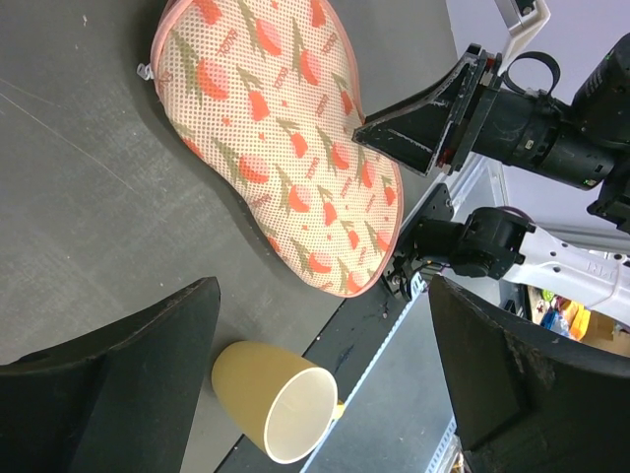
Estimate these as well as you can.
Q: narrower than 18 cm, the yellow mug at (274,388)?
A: yep
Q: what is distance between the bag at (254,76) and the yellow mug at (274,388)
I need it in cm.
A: 24.4 cm
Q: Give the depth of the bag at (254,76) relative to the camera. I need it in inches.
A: 11.8 in
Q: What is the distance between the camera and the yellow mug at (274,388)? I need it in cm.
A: 30.0 cm
